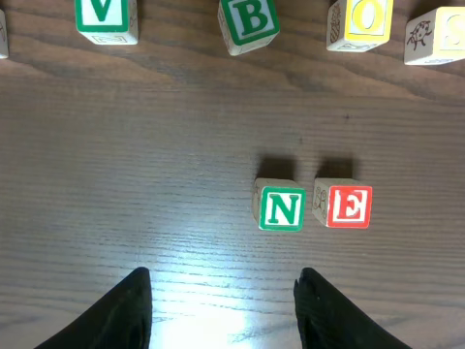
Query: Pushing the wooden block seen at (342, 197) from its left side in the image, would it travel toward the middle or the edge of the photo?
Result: the edge
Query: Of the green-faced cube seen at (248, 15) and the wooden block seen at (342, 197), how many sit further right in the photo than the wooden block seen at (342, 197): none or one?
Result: none
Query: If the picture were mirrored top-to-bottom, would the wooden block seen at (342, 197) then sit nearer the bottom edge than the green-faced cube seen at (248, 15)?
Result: no
